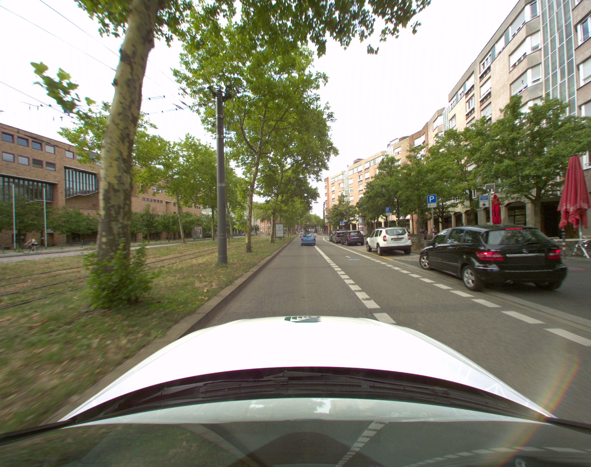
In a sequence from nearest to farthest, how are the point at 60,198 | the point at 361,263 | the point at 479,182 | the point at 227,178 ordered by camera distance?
the point at 227,178
the point at 361,263
the point at 479,182
the point at 60,198

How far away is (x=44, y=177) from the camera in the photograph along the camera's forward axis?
137 ft

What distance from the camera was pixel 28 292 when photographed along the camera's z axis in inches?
242

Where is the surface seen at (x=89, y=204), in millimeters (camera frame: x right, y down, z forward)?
(-49620, -6420, 52170)

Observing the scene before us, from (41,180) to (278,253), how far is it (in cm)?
5485

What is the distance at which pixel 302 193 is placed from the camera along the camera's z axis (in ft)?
117

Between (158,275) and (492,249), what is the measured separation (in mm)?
7131

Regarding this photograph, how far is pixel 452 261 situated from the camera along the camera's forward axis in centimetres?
620

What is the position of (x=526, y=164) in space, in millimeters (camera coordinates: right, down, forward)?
(13186, -3890, 12872)

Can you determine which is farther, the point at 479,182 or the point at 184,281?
the point at 479,182

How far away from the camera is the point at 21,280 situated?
790 centimetres

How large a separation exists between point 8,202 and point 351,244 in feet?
167

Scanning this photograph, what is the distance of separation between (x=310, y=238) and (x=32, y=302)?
1947 cm

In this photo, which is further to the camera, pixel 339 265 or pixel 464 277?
pixel 339 265

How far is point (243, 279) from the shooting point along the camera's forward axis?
642cm

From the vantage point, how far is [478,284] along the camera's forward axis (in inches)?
206

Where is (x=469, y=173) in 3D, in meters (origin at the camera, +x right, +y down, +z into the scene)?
(15.16, -5.20, 19.78)

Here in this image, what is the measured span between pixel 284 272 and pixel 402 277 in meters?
4.05

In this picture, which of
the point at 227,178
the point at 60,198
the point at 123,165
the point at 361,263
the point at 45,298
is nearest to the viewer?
the point at 123,165

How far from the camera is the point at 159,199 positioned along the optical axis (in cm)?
6714

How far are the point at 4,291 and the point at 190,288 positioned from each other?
616 cm

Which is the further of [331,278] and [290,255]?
[290,255]

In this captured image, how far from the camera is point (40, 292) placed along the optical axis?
6.05 meters
